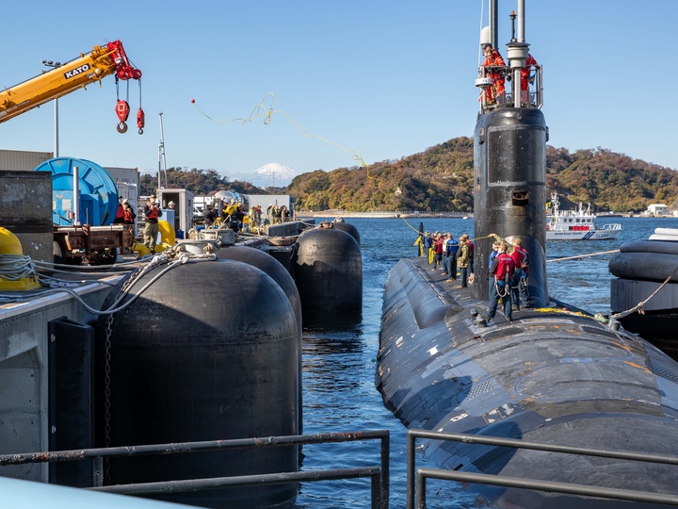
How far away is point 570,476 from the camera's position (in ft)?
29.7

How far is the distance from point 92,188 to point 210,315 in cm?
1591

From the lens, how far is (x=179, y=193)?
118 ft

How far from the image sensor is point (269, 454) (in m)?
9.89

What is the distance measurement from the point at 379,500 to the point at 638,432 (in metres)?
5.09

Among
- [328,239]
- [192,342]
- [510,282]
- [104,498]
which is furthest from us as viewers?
[328,239]

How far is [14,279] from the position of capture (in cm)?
1182

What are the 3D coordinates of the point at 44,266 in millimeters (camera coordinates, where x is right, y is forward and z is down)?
(-4900, 14677, 196)

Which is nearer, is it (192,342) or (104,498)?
(104,498)

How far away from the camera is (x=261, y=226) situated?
55.3 m

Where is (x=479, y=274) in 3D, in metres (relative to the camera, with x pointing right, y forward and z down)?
(3.05, 19.26, 0.44)

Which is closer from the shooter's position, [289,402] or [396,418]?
[289,402]

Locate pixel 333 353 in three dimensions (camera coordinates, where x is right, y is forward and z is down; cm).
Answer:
(-16, 2728, 306)

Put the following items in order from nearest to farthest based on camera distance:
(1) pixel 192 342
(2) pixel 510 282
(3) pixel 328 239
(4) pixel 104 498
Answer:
1. (4) pixel 104 498
2. (1) pixel 192 342
3. (2) pixel 510 282
4. (3) pixel 328 239

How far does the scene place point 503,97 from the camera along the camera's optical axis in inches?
715

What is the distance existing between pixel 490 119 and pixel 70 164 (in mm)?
12233

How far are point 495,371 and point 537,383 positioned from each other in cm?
120

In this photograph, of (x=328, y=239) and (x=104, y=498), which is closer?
(x=104, y=498)

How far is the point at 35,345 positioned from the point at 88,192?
15058 mm

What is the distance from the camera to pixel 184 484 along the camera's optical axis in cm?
484

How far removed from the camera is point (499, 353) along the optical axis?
1402 cm

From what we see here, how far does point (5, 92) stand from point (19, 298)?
14273 millimetres

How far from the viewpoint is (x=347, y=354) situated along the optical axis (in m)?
27.1
